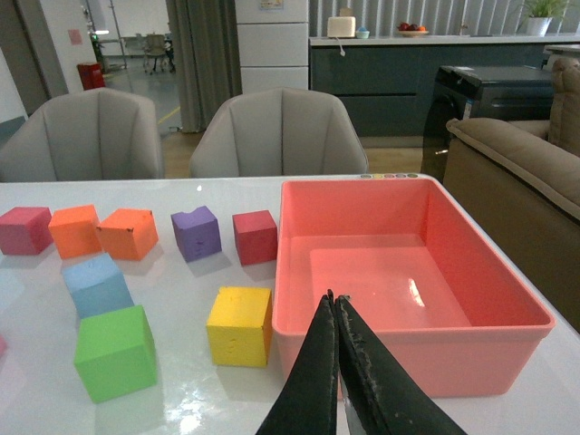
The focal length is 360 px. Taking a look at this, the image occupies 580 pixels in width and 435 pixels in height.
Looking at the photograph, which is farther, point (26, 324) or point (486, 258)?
point (26, 324)

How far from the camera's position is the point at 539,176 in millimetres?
1111

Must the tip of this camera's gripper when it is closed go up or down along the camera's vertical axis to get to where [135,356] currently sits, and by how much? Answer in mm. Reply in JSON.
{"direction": "down", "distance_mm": 109}

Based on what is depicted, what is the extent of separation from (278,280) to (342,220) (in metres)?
0.284

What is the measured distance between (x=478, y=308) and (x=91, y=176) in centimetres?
105.1

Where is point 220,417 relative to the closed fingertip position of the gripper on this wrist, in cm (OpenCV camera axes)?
(-7.6, 16.8, 24.9)

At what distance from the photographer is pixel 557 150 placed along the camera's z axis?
115.7 centimetres

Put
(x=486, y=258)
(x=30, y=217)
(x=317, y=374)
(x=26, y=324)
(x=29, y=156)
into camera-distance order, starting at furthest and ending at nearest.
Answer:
1. (x=29, y=156)
2. (x=30, y=217)
3. (x=26, y=324)
4. (x=486, y=258)
5. (x=317, y=374)

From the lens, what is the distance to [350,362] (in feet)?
0.250

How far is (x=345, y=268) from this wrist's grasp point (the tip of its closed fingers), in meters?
0.454

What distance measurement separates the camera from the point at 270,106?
40.06 inches

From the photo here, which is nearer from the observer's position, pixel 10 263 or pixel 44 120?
pixel 10 263

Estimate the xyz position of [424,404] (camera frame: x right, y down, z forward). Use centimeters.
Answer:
(2.3, 3.2, 6.2)

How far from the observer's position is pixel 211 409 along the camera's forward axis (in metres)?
0.356

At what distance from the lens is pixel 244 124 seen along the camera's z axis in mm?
1008

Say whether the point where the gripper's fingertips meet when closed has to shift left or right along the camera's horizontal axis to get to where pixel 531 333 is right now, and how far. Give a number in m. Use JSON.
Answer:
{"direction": "right", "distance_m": 0.198}

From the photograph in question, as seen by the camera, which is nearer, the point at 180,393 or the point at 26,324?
the point at 180,393

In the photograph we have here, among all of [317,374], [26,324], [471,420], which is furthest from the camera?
[26,324]

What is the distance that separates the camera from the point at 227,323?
0.367 meters

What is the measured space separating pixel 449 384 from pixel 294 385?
340 mm

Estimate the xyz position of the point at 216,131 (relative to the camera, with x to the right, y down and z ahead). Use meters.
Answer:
(-0.200, -0.242, 0.968)

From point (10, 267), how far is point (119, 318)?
33.3 cm

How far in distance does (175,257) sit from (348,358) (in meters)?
0.544

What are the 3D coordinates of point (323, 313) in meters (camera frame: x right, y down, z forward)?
(0.008, 0.022, 0.088)

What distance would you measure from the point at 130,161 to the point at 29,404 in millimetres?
748

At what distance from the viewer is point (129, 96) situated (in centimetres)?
101.3

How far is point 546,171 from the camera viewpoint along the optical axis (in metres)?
1.095
